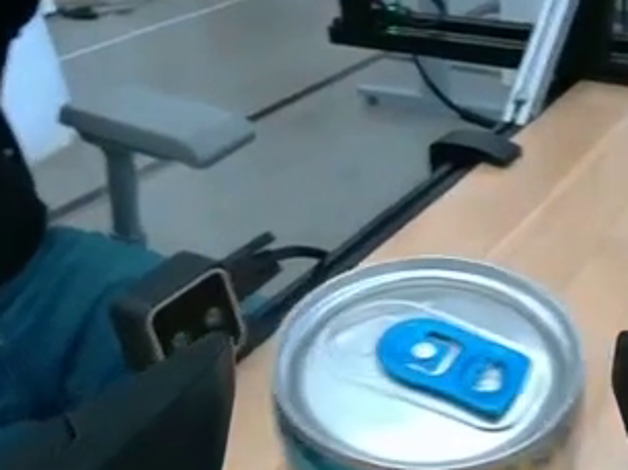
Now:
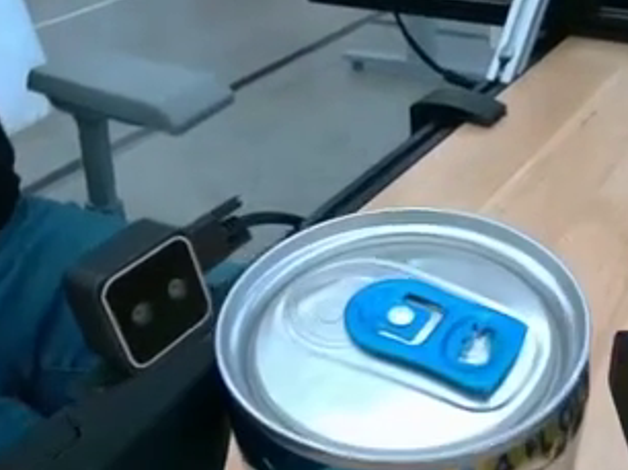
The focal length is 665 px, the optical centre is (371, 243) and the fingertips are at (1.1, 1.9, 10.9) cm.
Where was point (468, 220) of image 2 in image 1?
[482, 267]
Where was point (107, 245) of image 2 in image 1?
[151, 276]
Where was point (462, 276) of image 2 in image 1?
[477, 315]
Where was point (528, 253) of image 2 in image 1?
[533, 297]
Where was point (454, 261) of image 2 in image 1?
[470, 303]
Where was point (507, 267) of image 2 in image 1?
[516, 309]
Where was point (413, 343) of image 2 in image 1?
[435, 374]
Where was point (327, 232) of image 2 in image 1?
[359, 277]
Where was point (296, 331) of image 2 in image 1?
[335, 363]
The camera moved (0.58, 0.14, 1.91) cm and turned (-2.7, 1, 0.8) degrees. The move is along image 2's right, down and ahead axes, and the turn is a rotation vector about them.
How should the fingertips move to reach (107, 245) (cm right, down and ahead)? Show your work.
Same point in image 1: (151, 276)
Lens distortion: small
With the camera's turn undone = (151, 276) rotated by (2.7, -1, -0.8) degrees = (139, 248)
Parallax in x = 139 - 107 = 32 px
Pixels from centre = 139 - 371 = -232 px
Depth = (focal length · move right - pixels from centre · move ahead) / parallax = (665 · 0.58 - (-232) · 1.91) / 32 = (385.7 - (-443.12)) / 32 = 828.82 / 32 = 25.9 cm
Right of the camera = (x - centre x) · depth / focal length = (107 - 371) · 25.9 / 665 = -10.3 cm
Down from the camera = (y - centre y) · depth / focal length = (245 - 243) · 25.9 / 665 = 0.1 cm
Offset = (right, down, depth) - fingertips = (-10.3, 0.1, 25.9) - (1.1, 1.9, 10.9) = (-11.4, -1.8, 15.0) cm
Between the fingers? no
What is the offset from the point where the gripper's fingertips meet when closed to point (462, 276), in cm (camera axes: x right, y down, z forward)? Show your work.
Same point in image 1: (477, 315)
Lens distortion: small
With the camera's turn undone = (477, 315) rotated by (2.7, -1, -0.8) degrees = (466, 282)
Parallax in y = 282 - 276 = 6 px, too small to triangulate
Depth by eye ≈ 10.2 cm
Right of the camera = (x - centre x) · depth / focal length = (462 - 371) · 10.2 / 665 = 1.4 cm
Down from the camera = (y - centre y) · depth / focal length = (276 - 243) · 10.2 / 665 = 0.5 cm
Offset = (right, down, depth) - fingertips = (1.4, 0.5, 10.2) - (1.1, 1.9, 10.9) = (0.3, -1.4, -0.7) cm
Between the fingers? maybe
